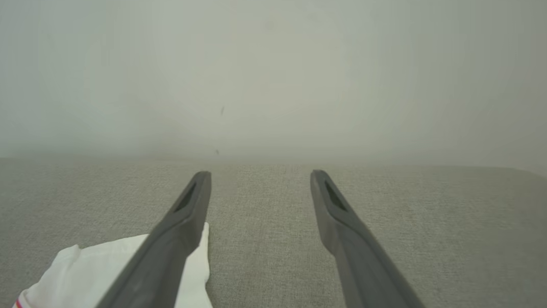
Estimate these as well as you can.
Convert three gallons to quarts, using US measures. 12 quarts
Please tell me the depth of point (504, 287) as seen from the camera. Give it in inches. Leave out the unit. 7.3
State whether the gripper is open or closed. Open
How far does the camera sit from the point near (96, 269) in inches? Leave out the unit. 6.8
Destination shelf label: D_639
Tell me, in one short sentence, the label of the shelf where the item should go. The item should go to the shelf labelled D_639.
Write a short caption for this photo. Gripper above a grey fabric-like surface
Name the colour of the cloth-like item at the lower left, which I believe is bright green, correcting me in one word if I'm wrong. White
